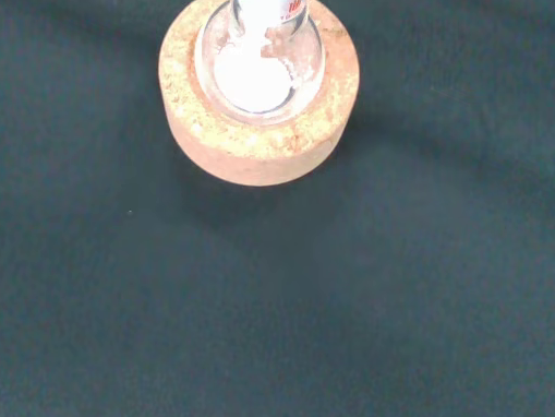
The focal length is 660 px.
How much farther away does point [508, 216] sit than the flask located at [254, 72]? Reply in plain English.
It's 3.8 cm farther away.

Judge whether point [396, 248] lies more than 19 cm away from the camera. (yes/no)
Yes

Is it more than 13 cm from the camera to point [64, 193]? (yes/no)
Yes

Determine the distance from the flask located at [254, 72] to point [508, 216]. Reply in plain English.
My estimate is 12.3 cm.

